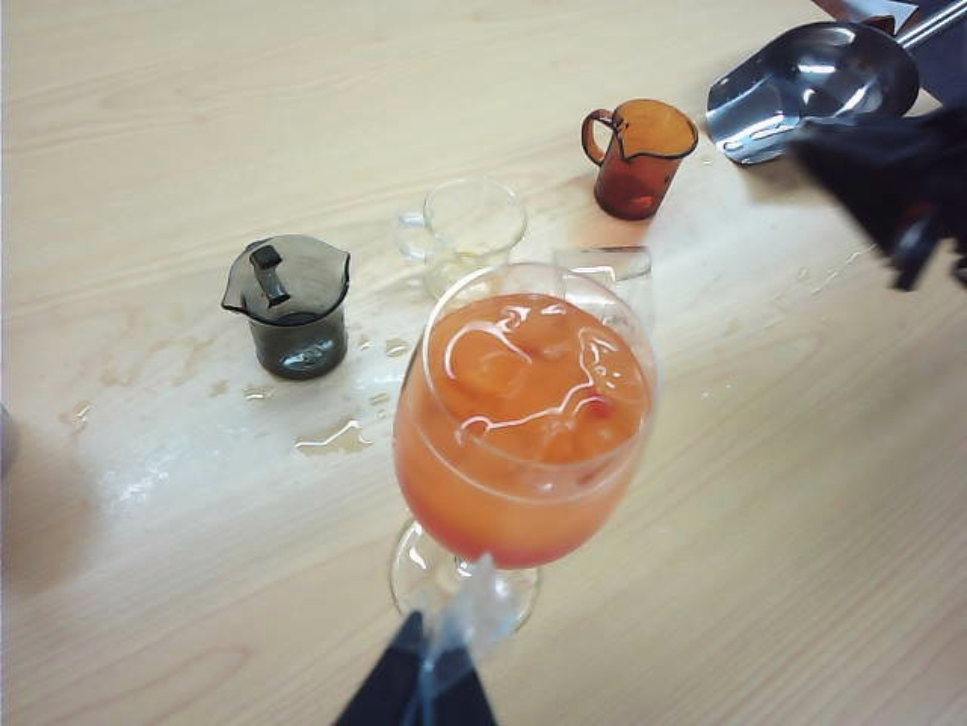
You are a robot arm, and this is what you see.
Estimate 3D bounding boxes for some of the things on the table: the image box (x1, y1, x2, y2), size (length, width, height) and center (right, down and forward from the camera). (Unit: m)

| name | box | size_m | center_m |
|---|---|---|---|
| wine glass | [391, 263, 657, 626] | [0.069, 0.065, 0.202] | [0.002, 0.056, 0.260] |

